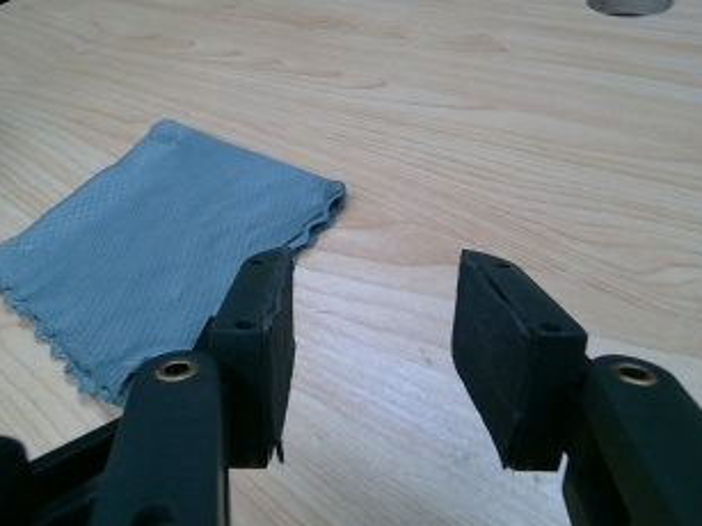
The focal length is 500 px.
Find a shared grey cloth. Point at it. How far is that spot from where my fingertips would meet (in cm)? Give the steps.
Where the fingertips would meet: at (374, 303), depth ≈ 11.2 cm
Shared grey cloth: at (115, 271), depth ≈ 20.8 cm
Forward = object depth − fingertip depth = 20.8 − 11.2 = 9.6 cm
Right of the fingertips ≈ -10.1 cm
Down from the fingertips ≈ -0.8 cm
Straight-line distance = √(forward² + right² + down²) = √(9.6² + (-10.1)² + (-0.8)²) = 14.0 cm
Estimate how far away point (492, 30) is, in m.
0.32
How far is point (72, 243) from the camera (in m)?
0.22
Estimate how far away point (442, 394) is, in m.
0.15
